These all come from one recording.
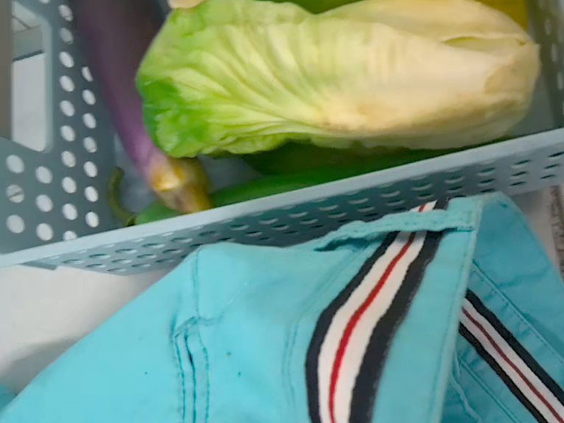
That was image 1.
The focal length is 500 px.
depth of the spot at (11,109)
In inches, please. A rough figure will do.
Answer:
I'd say 11 in.
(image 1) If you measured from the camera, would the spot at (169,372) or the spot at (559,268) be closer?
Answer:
The spot at (169,372) is the nearer one.
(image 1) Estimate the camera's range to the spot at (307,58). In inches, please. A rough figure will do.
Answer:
Depth: 9 in.
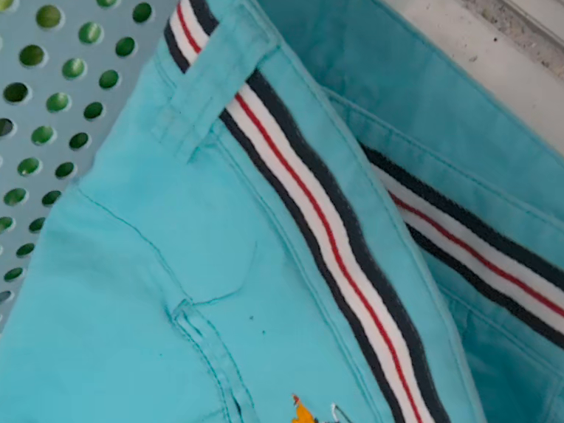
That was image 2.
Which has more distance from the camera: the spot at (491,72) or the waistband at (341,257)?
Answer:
It's the spot at (491,72).
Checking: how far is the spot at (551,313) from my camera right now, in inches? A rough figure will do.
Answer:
Roughly 5 in from the viewpoint.
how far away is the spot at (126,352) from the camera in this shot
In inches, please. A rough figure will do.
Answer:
8 in.
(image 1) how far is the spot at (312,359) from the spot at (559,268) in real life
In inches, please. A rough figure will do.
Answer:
Somewhere around 7 in.
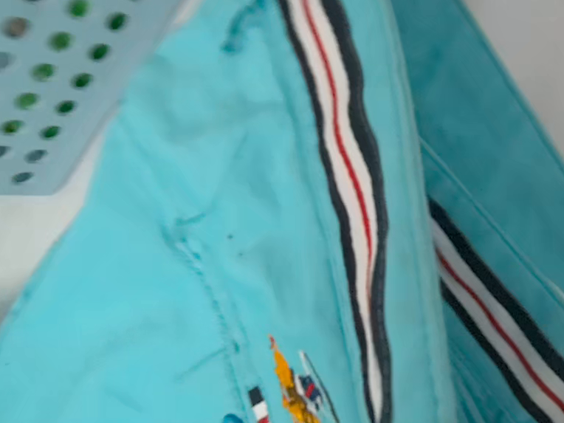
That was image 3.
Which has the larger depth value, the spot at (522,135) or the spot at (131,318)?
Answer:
The spot at (131,318) is more distant.
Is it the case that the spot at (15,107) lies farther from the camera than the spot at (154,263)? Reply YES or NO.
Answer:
YES
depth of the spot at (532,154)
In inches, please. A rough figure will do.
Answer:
The camera is 5 in from the spot at (532,154).
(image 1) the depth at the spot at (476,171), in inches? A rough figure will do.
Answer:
The spot at (476,171) sits about 8 in away.
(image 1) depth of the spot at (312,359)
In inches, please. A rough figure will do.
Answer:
The spot at (312,359) sits about 5 in away.
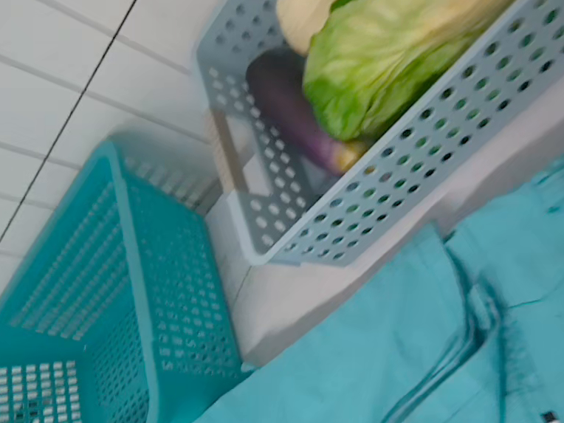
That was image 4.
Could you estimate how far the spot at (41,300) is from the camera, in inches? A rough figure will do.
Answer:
I'd estimate 25 in.
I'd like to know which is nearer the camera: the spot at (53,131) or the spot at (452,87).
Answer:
The spot at (452,87) is closest.
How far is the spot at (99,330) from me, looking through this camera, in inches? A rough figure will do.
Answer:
That's 27 in.
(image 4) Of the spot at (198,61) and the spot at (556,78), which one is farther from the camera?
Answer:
The spot at (198,61), it's more distant.
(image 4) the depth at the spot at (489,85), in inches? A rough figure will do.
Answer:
Looks like 10 in.
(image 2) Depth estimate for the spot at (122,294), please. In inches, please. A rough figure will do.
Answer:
Roughly 8 in.
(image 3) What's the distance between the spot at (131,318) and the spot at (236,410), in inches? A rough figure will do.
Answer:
Best guess: 2 in.
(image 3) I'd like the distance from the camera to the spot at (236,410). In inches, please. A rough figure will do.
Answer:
7 in, roughly.
